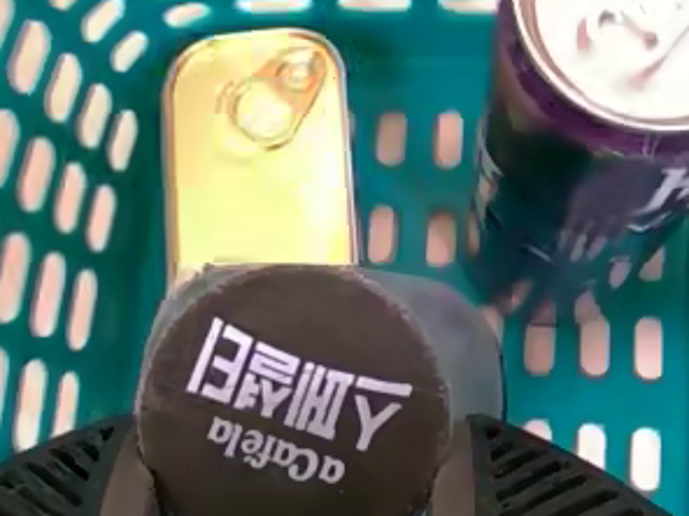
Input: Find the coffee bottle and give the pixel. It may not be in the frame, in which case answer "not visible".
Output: (292, 407)
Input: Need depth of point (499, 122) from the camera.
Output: about 0.191 m
